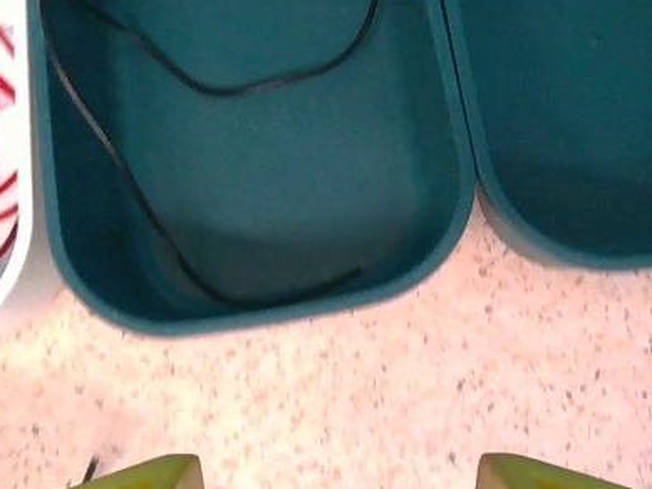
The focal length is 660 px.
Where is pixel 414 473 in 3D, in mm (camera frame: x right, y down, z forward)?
(39, 100, 287)

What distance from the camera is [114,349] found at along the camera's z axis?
306mm

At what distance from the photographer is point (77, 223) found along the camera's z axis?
0.262 metres

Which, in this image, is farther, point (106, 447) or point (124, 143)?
point (124, 143)

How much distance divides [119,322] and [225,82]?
140mm

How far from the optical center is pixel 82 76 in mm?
294

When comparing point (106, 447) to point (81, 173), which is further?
point (106, 447)

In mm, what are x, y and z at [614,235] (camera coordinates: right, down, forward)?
(132, -4, 298)

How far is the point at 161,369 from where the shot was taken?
302mm

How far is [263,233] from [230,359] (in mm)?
60

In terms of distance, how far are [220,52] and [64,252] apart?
0.136 meters

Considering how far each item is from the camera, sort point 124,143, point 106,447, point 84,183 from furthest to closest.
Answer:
point 124,143 > point 106,447 > point 84,183

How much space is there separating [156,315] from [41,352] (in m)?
0.078

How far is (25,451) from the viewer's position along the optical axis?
29.8cm

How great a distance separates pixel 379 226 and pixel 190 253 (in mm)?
89

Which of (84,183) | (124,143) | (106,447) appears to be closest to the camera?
(84,183)

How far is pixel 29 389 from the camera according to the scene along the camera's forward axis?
11.98 inches

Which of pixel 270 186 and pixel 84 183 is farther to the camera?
pixel 270 186

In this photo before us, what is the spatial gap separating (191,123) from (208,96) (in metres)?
0.016

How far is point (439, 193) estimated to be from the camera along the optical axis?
0.280 metres

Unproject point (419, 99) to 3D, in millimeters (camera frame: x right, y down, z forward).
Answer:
(42, -65, 295)

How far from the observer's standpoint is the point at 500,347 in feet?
0.969

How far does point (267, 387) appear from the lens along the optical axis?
0.298m
